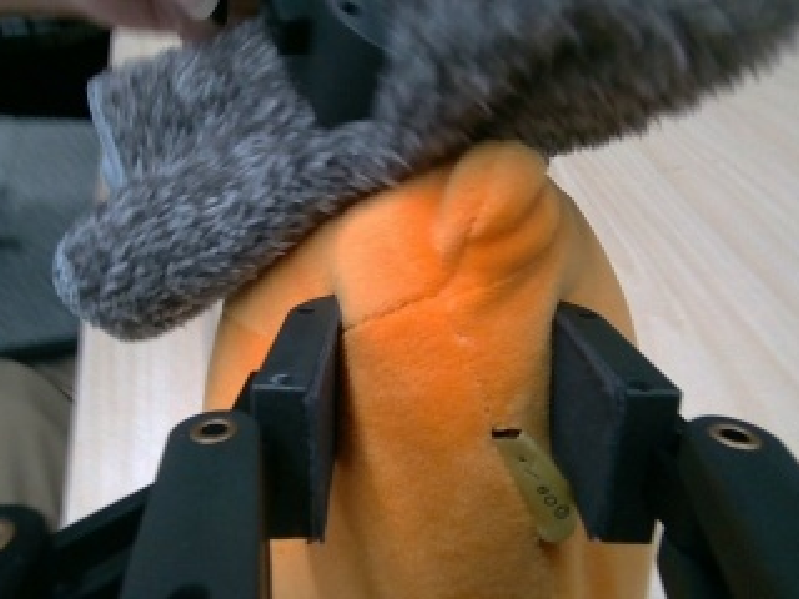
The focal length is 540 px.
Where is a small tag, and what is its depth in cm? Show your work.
Location: (535, 490)
Opposite edges: (517, 430), (566, 536)
Size in pixels = sqrt((566 - 517)^2 + (536 - 430)^2) = 117 px
Actual size: about 1.7 cm
Depth = focal length * actual size / size in pixels = 540 * 1.7 / 117 = 7.8 cm
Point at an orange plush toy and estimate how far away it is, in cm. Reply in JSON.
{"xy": [443, 263], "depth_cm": 9.5}
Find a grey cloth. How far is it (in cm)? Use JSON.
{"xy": [233, 188], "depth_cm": 10.1}
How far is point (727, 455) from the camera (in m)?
0.06
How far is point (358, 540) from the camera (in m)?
0.08
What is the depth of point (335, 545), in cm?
8.7
